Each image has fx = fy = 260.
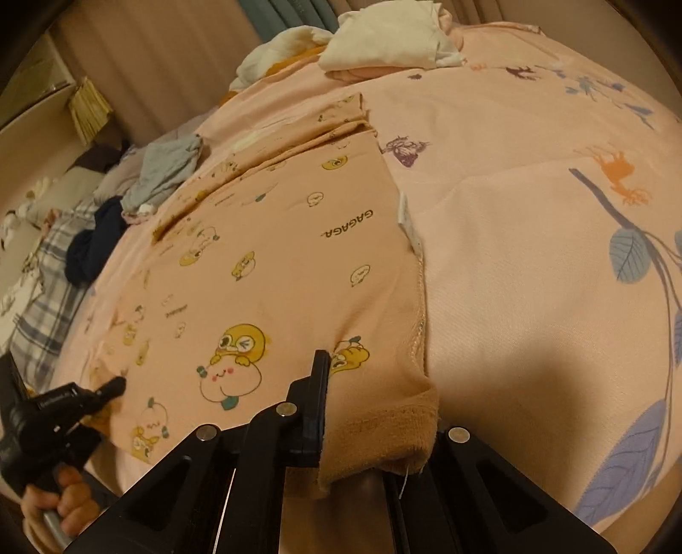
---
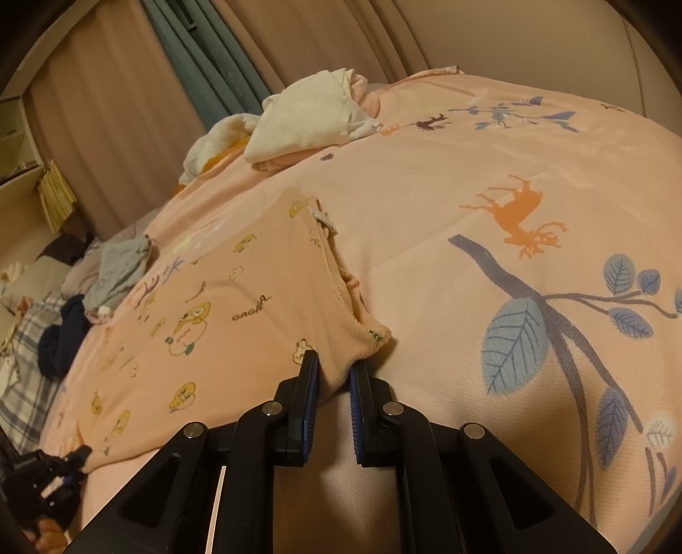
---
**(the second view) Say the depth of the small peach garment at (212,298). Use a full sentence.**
The distance from the camera to the small peach garment at (212,298) is 0.186 m.

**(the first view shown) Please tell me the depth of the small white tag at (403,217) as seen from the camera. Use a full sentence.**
The small white tag at (403,217) is at a depth of 0.118 m.

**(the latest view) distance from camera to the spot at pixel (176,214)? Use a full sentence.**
The spot at pixel (176,214) is at a depth of 0.591 m.

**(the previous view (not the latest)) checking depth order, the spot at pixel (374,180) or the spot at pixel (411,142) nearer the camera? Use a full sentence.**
The spot at pixel (374,180) and the spot at pixel (411,142) differ in depth, and the closer of them is the spot at pixel (374,180).

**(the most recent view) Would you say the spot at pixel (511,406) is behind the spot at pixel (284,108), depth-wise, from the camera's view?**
No

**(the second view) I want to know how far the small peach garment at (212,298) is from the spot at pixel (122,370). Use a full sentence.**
The distance from the small peach garment at (212,298) to the spot at pixel (122,370) is 0.133 m.

